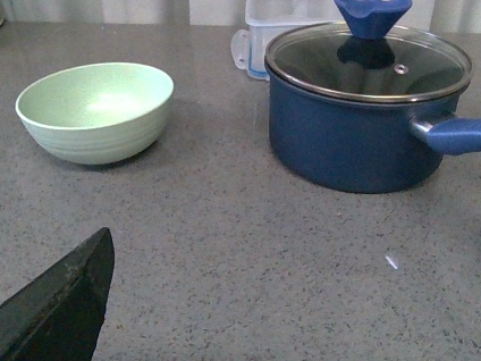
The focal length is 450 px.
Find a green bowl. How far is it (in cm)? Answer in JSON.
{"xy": [95, 114], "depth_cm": 44.9}
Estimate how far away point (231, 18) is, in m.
0.743
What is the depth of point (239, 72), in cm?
57.5
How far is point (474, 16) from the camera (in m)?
0.717
